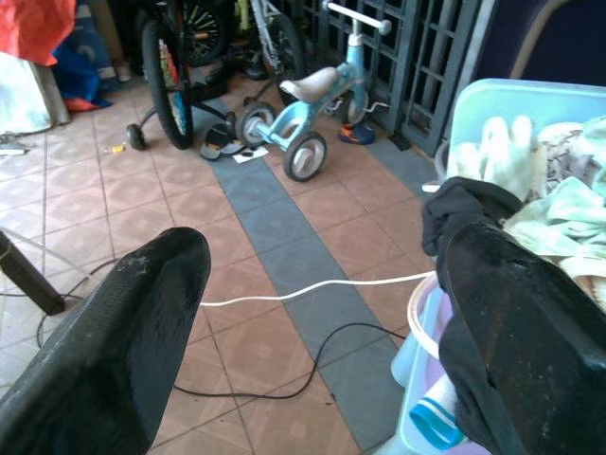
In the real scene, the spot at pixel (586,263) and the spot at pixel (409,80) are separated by 1.301 metres, point to point.
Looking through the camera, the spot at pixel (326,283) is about 1.051 metres away.
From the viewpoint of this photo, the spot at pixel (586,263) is 0.258 metres away.
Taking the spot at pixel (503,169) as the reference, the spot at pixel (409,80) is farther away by 1.068 metres.
